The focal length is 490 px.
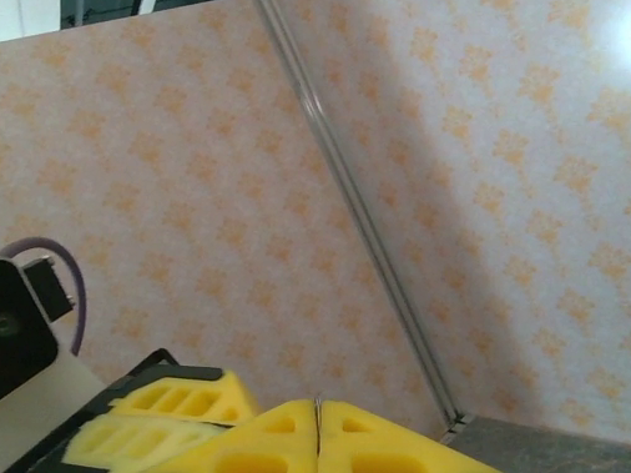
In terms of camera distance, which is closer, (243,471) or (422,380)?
(243,471)

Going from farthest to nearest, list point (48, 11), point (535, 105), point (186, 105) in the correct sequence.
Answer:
point (48, 11)
point (186, 105)
point (535, 105)

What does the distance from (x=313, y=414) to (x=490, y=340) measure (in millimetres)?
841

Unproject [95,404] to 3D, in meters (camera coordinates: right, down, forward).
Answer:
(-0.073, 0.056, 0.161)

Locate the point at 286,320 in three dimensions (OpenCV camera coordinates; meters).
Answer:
(-0.053, 0.151, 0.879)

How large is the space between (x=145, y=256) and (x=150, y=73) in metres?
0.313

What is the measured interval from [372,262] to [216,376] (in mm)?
841

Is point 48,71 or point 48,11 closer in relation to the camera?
point 48,71

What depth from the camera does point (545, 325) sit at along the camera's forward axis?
0.741m

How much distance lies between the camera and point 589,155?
0.584 m

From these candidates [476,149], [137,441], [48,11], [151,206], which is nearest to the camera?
[137,441]

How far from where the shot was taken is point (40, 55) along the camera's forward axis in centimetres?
75.6

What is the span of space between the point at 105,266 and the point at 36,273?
619 millimetres

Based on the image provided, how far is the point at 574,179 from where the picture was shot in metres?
0.612

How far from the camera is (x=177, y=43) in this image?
861 mm

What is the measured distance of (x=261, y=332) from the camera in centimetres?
85.4

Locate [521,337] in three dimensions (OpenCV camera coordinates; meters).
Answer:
(0.338, 0.165, 0.788)

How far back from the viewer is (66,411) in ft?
0.553

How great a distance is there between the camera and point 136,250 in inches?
30.63

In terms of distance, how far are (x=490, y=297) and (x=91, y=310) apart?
63.5cm

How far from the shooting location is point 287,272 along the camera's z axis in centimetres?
89.4

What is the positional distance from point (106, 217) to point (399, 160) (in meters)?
0.493

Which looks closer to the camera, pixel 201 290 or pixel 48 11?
pixel 201 290
